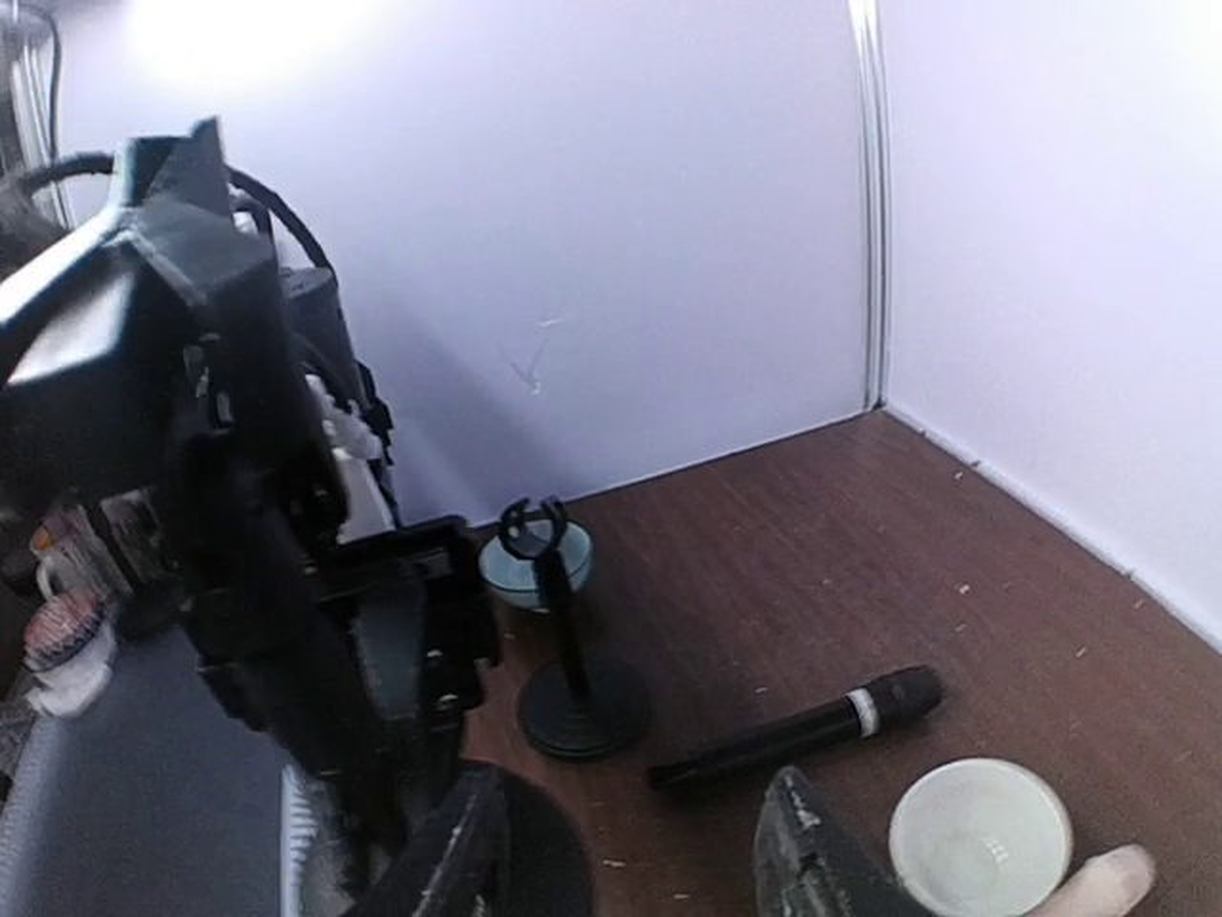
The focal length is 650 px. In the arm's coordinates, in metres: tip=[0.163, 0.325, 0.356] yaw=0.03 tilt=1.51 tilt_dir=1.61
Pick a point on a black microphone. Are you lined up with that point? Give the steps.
Black microphone: at (802, 726)
Where the gripper would land, going straight down: below the image
Offset right in the image: about 0.093 m
Offset up in the image: about 0.242 m
Image right, in the arm's axes = (cos(yaw), sin(yaw)) = (cos(0.03), sin(0.03)) = (1.000, 0.030)
Image up, in the arm's axes = (-sin(yaw), cos(yaw)) = (-0.030, 1.000)
Move = offset right * image right + offset up * image up = 0.093 * (1.000, 0.030) + 0.242 * (-0.030, 1.000) = (0.086, 0.245) m
Goal = tip + move = (0.163, 0.325) + (0.086, 0.245) = (0.249, 0.570) m
Length of the move = sqrt(0.086^2 + 0.245^2) = 0.260 m
Lined up (within 0.02 m)? 0.260 >= 0.02, so no
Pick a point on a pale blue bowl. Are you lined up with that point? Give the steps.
Pale blue bowl: at (537, 566)
Where the gripper would land, going straight down: below the image
Offset right in the image: about -0.080 m
Offset up in the image: about 0.290 m
Image right, in the arm's axes = (cos(yaw), sin(yaw)) = (cos(0.03), sin(0.03)) = (1.000, 0.030)
Image up, in the arm's axes = (-sin(yaw), cos(yaw)) = (-0.030, 1.000)
Move = offset right * image right + offset up * image up = -0.080 * (1.000, 0.030) + 0.290 * (-0.030, 1.000) = (-0.089, 0.288) m
Goal = tip + move = (0.163, 0.325) + (-0.089, 0.288) = (0.074, 0.613) m
Length of the move = sqrt((-0.089)^2 + 0.288^2) = 0.301 m
Lined up (within 0.02 m)? 0.301 >= 0.02, so no
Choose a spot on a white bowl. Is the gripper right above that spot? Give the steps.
White bowl: at (978, 833)
Where the gripper would land, going straight down: below the image
Offset right in the image: about 0.198 m
Offset up in the image: about 0.128 m
Image right, in the arm's axes = (cos(yaw), sin(yaw)) = (cos(0.03), sin(0.03)) = (1.000, 0.030)
Image up, in the arm's axes = (-sin(yaw), cos(yaw)) = (-0.030, 1.000)
Move = offset right * image right + offset up * image up = 0.198 * (1.000, 0.030) + 0.128 * (-0.030, 1.000) = (0.194, 0.134) m
Goal = tip + move = (0.163, 0.325) + (0.194, 0.134) = (0.357, 0.459) m
Length of the move = sqrt(0.194^2 + 0.134^2) = 0.236 m
Lined up (within 0.02 m)? 0.236 >= 0.02, so no
